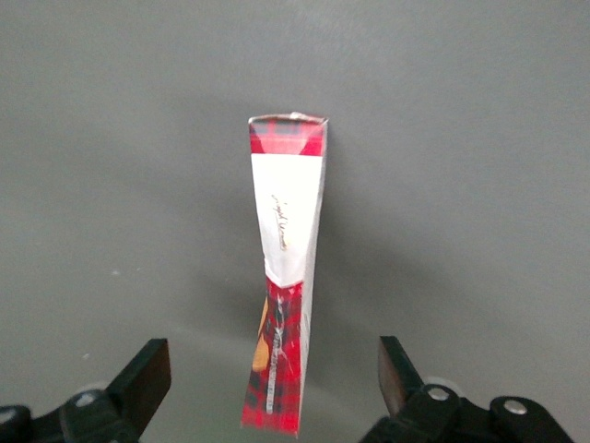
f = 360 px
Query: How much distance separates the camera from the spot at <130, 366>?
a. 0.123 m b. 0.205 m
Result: a
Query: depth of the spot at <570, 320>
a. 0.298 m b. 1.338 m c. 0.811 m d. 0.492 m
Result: a
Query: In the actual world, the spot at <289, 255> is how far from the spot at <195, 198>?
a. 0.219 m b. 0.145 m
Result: b
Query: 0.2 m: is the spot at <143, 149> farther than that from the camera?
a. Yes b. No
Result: a
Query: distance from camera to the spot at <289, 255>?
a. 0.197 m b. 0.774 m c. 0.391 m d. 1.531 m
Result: a
